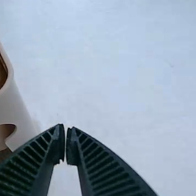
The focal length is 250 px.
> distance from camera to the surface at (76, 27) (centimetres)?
37.4 cm
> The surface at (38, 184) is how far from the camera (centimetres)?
9.7 cm
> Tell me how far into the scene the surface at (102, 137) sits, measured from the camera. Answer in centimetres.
28.5 cm
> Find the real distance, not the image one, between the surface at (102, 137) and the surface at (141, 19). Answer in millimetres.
196 mm
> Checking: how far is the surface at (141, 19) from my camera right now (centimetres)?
38.0 cm
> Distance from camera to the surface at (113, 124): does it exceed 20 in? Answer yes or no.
no
